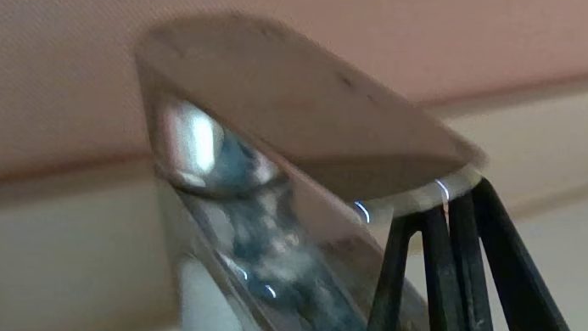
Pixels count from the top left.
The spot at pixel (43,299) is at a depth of 23.5 centimeters.
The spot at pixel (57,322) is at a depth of 24.4 centimeters.
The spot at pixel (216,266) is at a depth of 15.5 centimeters.
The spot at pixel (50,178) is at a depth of 21.7 centimeters.
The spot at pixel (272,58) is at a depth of 13.5 centimeters.
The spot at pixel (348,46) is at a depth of 22.8 centimeters.
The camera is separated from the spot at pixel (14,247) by 21.7 centimeters.
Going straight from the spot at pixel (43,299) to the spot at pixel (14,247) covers 2.9 centimeters.
